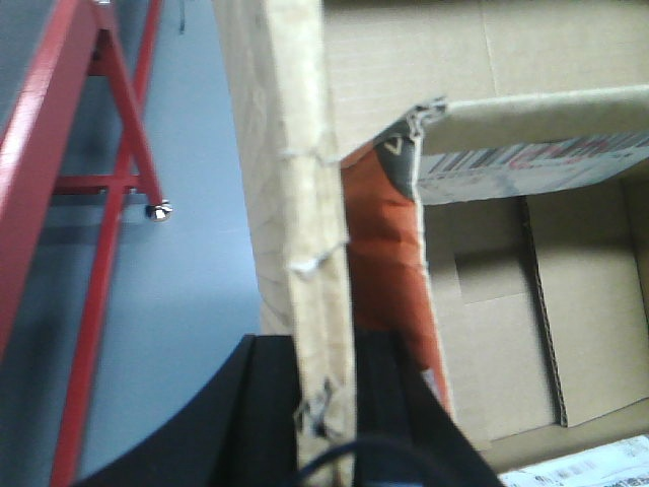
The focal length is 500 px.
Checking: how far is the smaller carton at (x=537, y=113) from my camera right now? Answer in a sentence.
It's about 17.5 cm away.
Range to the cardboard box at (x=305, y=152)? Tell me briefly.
Maybe 9.5 cm.
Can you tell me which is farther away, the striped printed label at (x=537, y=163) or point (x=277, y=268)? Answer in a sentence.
That would be the striped printed label at (x=537, y=163).
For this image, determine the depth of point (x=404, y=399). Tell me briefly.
8.8 cm from the camera.
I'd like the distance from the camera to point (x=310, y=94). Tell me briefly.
Around 9.5 cm.
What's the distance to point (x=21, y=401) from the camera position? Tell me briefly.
Roughly 107.1 cm.
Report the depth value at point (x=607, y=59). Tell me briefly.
32.3 cm or so.
